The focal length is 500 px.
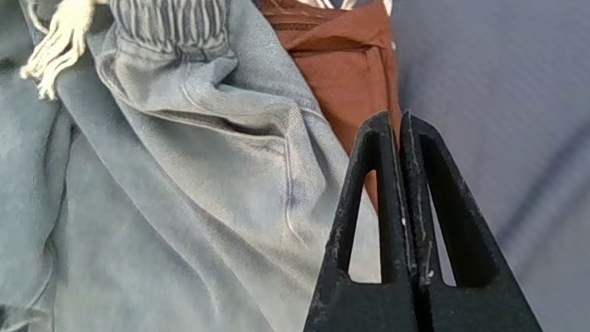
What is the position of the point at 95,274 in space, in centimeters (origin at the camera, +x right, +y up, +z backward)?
(-14.1, -7.7, -38.0)

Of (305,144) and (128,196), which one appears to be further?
(128,196)

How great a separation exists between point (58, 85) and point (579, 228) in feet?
1.172

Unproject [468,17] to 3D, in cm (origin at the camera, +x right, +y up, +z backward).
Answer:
(11.3, 9.7, -30.7)

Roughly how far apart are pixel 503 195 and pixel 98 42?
27.0 cm

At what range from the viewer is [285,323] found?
0.323 metres

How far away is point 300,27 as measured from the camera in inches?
12.77

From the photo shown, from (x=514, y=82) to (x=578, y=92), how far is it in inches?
1.48

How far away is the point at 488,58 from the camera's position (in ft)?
0.986

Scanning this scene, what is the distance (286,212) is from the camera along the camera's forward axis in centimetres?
27.3

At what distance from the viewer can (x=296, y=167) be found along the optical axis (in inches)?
10.57

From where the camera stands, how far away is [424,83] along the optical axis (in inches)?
12.54

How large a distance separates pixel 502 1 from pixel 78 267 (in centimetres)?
34.8

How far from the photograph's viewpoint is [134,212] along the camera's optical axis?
14.68 inches

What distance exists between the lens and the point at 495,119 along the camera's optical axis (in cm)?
29.7

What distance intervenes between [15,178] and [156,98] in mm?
144

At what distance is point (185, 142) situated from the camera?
302 mm

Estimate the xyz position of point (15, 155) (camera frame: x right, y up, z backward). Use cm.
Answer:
(-19.0, 0.8, -36.5)

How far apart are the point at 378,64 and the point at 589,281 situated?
17.8cm

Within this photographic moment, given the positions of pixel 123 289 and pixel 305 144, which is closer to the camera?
pixel 305 144
